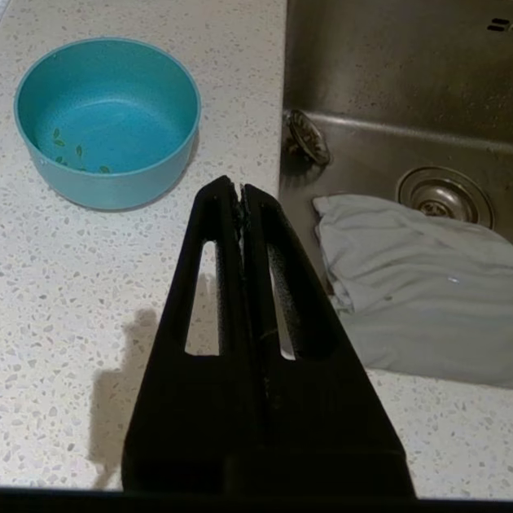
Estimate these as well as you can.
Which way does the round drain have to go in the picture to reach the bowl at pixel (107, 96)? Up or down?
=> up
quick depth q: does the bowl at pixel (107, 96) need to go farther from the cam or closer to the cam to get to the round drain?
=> farther
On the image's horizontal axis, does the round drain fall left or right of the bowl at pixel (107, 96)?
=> right
